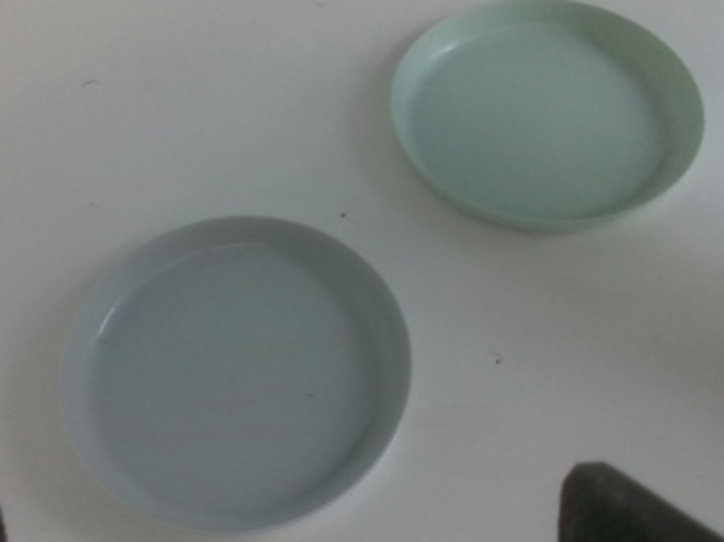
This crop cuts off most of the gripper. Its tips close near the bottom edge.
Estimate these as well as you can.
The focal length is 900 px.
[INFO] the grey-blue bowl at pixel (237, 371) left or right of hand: left
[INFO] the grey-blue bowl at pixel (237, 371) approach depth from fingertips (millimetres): 353
